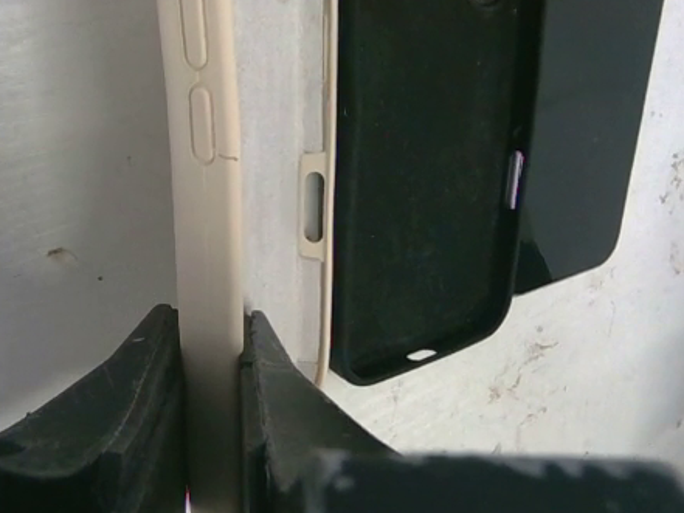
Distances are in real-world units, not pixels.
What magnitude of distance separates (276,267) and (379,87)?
2.18 inches

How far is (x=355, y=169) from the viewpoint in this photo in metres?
0.185

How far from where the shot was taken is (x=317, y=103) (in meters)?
0.168

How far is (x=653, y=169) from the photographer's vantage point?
30.3 centimetres

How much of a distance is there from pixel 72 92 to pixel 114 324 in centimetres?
5.5

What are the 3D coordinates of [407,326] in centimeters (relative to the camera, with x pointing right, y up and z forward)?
(2.0, -2.2, 21.8)

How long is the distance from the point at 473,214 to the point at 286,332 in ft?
0.254

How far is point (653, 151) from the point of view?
0.979 ft

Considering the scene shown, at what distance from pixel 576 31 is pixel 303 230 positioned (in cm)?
12.2

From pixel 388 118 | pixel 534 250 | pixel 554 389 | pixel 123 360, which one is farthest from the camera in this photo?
pixel 554 389

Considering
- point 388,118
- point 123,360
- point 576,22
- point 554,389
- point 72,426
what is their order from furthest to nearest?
point 554,389, point 576,22, point 388,118, point 123,360, point 72,426

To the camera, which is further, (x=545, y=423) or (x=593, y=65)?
(x=545, y=423)

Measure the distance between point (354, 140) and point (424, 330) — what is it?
0.073 metres

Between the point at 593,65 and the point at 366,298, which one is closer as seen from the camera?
the point at 366,298

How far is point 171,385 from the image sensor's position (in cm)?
10.4

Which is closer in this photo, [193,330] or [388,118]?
[193,330]

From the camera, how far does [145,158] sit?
14.8 cm

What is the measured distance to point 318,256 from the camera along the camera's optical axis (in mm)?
183

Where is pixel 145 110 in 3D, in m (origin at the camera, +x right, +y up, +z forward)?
(-0.044, 0.033, 0.145)

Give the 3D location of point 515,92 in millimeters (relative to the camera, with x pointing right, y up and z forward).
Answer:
(53, 52, 220)

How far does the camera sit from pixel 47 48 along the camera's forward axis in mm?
127

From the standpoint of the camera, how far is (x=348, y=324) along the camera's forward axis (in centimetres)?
20.1

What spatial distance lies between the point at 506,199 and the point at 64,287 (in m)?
0.148
